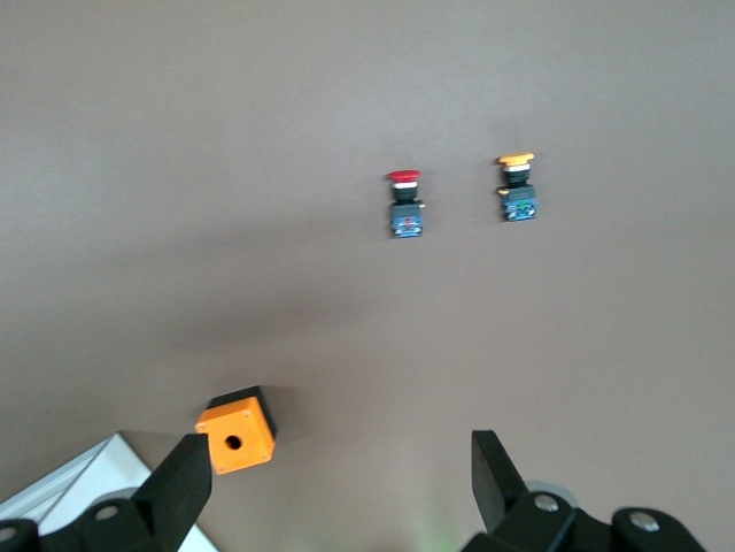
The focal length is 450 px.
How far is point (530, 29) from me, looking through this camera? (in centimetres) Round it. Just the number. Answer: 50
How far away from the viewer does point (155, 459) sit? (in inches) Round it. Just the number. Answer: 25
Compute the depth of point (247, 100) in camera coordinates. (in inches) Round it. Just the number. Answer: 20
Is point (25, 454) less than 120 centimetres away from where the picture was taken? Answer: yes
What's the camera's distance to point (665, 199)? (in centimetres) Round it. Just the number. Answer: 56
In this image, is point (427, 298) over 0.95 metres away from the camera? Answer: no
